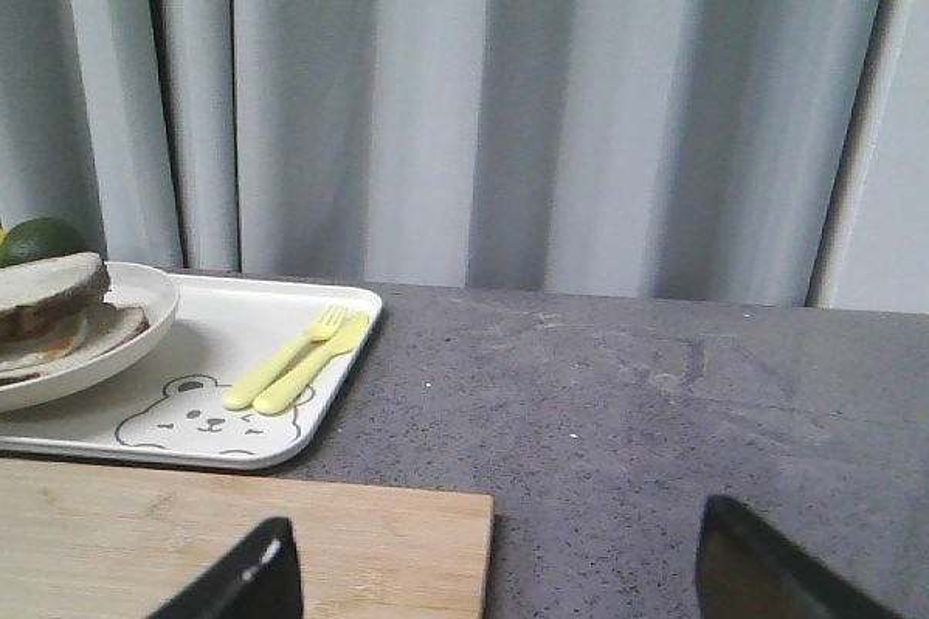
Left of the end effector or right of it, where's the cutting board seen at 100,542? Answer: left
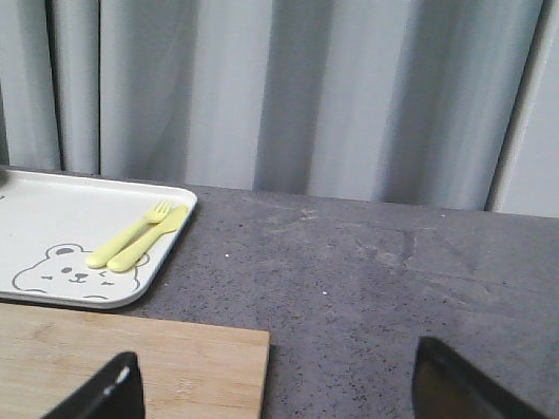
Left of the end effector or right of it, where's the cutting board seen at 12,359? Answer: left
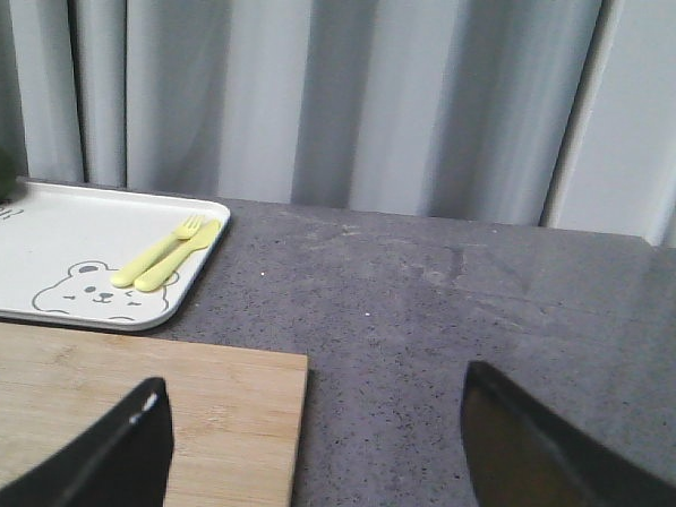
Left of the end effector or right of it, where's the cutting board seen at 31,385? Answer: left
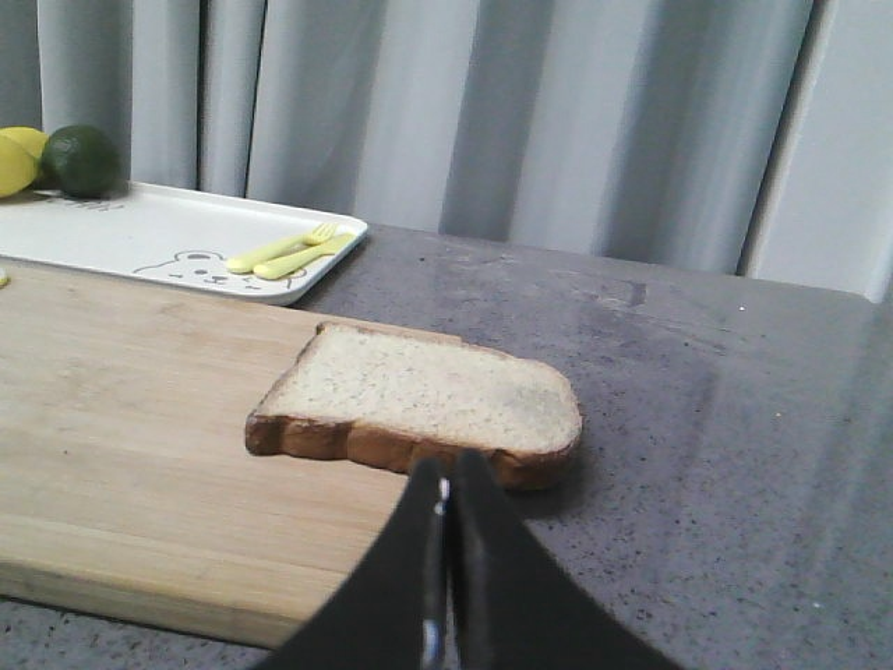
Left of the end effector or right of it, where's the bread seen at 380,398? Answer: left
